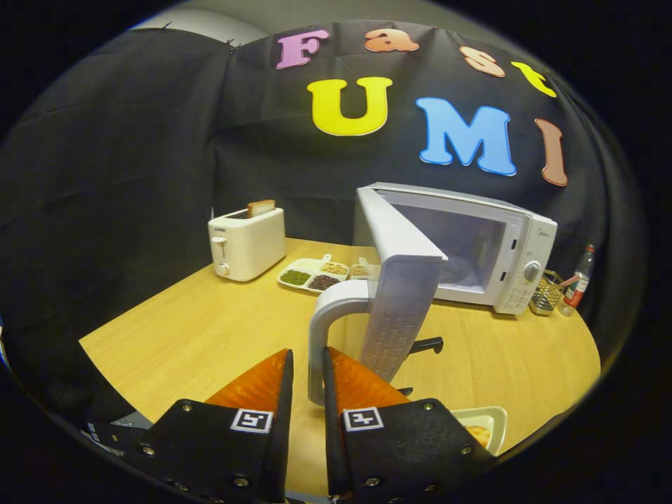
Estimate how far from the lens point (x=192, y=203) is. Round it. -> It's roughly 0.77 m from the lens.
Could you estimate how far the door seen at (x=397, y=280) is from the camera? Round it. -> Roughly 0.11 m.
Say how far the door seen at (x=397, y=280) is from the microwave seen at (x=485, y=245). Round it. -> The distance is about 0.46 m.
